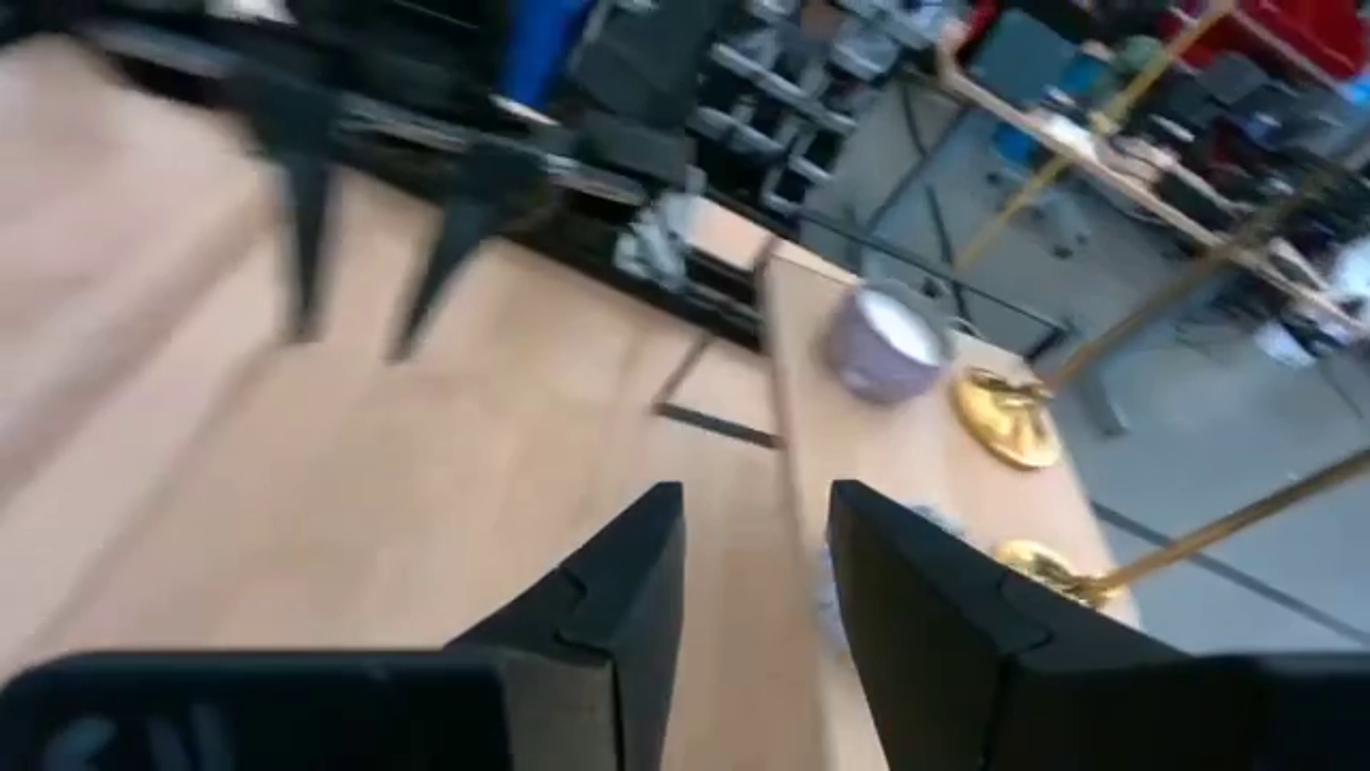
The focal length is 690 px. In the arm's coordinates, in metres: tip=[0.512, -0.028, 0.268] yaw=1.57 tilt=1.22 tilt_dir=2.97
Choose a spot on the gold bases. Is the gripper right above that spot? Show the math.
Gold bases: at (1002, 414)
Going straight down, the gripper lands: below the picture
Error right in the picture ≈ 0.217 m
Error up in the picture ≈ 0.195 m
Picture right, in the arm's axes = (cos(yaw), sin(yaw)) = (cos(1.57), sin(1.57)) = (0.001, 1.000)
Picture up, in the arm's axes = (-sin(yaw), cos(yaw)) = (-1.000, 0.001)
Move = error right · picture right + error up · picture up = 0.217 · (0.001, 1.000) + 0.195 · (-1.000, 0.001) = (-0.195, 0.217) m
Target = tip + move = (0.512, -0.028) + (-0.195, 0.217) = (0.317, 0.189) m
Distance to move = √((-0.195)² + 0.217²) = 0.292 m
Lined up (within 0.02 m)? 0.292 ≥ 0.02, so no
